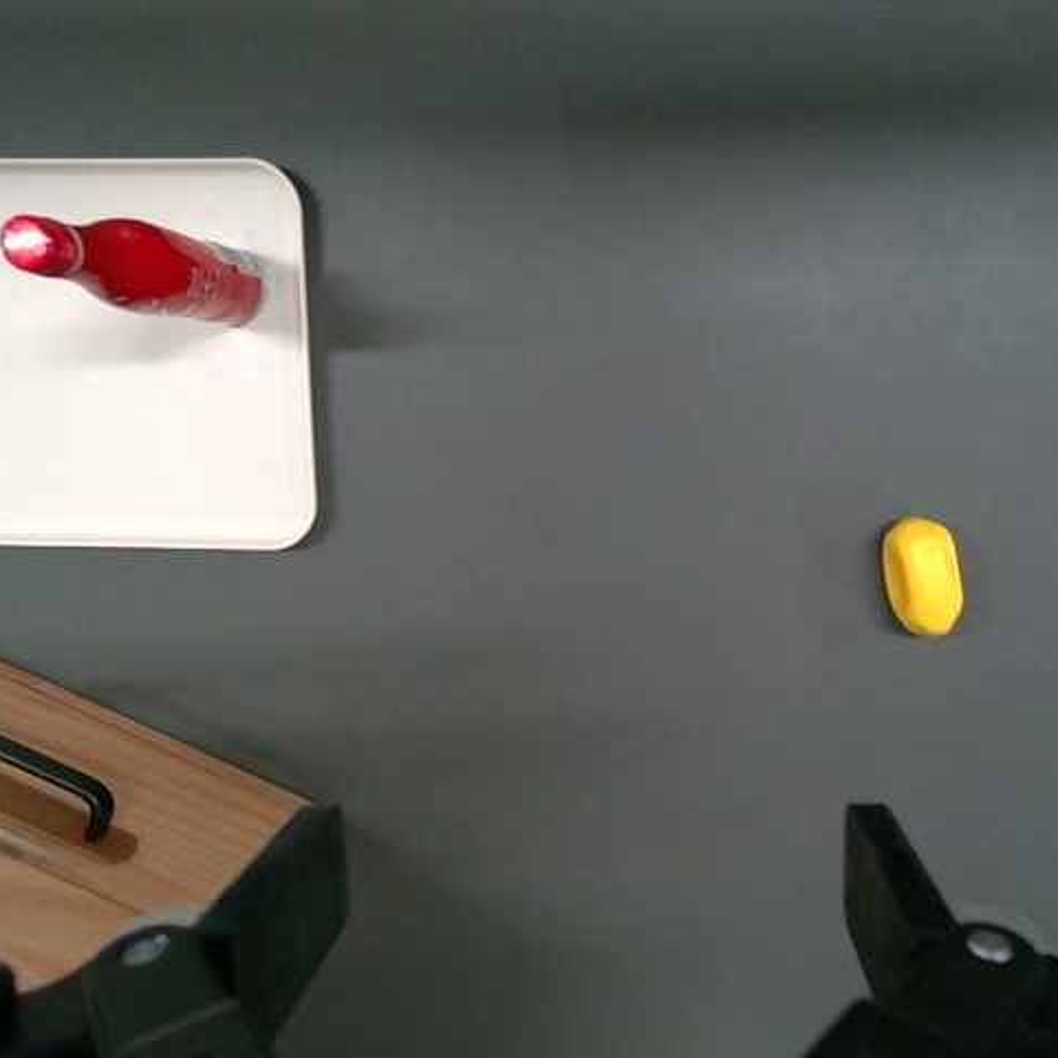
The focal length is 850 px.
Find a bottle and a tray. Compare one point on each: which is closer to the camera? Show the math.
Bottle: pixel (135, 265), depth ≈ 45.7 cm
Tray: pixel (87, 424), depth ≈ 60.6 cm
Depths: 45.7 < 60.6
Closer: bottle
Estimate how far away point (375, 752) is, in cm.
63.7
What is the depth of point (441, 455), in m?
0.60
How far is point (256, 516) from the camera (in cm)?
61.0
